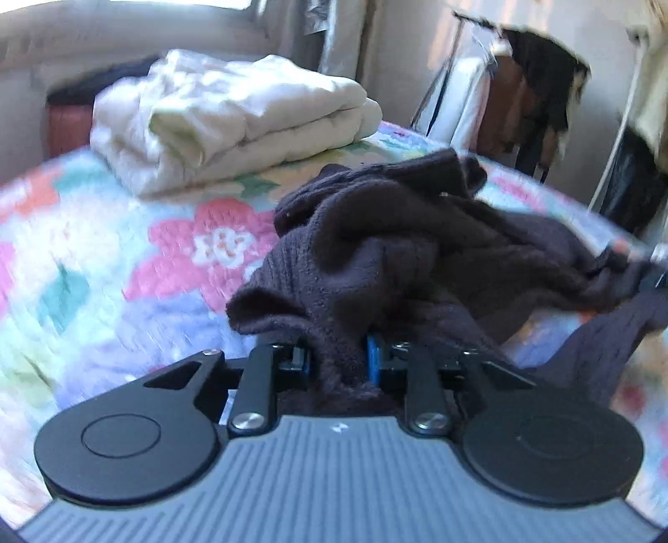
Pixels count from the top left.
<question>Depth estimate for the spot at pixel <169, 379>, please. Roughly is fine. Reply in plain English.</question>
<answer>Close to 3 inches.</answer>
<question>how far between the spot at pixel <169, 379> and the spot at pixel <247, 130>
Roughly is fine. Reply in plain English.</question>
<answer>It's about 13 inches.</answer>
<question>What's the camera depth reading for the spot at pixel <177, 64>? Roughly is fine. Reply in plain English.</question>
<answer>I'd say 15 inches.</answer>
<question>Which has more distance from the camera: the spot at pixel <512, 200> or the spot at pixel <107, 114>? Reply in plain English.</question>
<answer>The spot at pixel <512, 200>.</answer>
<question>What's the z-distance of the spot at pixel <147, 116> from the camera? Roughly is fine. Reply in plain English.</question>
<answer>Roughly 12 inches from the viewpoint.</answer>
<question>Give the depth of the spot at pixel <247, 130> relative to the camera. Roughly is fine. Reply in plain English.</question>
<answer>Approximately 14 inches.</answer>
